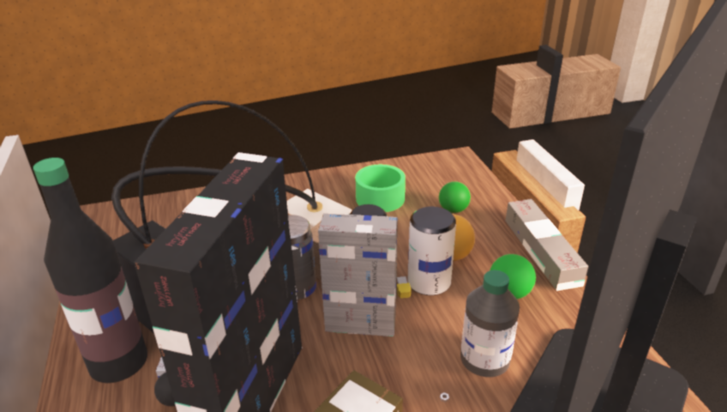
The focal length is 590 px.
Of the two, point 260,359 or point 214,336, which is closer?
point 214,336

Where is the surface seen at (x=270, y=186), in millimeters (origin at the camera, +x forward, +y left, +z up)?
(624, 98, 20)

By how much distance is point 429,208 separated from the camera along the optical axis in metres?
0.870

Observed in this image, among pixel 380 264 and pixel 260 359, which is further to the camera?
pixel 380 264

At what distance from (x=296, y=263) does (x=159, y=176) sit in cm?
205.3

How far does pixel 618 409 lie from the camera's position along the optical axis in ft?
2.178

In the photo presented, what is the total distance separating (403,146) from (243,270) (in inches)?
93.34

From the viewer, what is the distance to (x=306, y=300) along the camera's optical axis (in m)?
0.887

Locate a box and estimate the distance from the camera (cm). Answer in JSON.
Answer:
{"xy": [546, 245], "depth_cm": 92.6}

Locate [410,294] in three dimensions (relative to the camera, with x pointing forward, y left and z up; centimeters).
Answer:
(88.7, -7.0, -13.2)

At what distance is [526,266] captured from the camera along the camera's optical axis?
0.851 metres

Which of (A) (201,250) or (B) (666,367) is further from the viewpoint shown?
(B) (666,367)

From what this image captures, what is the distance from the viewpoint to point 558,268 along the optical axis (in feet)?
2.891

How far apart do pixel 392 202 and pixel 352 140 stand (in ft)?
6.334

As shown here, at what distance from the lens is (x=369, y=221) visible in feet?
2.457

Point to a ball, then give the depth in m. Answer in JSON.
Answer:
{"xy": [516, 274], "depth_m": 0.842}

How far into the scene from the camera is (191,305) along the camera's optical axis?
1.675 ft

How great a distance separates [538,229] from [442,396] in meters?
0.350

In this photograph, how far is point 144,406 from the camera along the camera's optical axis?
2.407 ft
